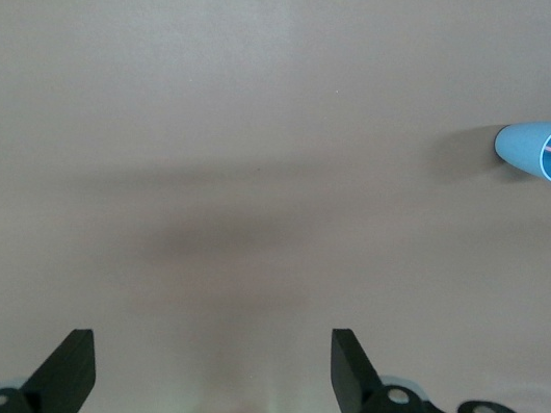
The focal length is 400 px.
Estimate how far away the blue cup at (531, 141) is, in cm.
55.7
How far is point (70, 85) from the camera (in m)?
0.537
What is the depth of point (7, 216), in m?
0.579
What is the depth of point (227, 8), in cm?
52.4
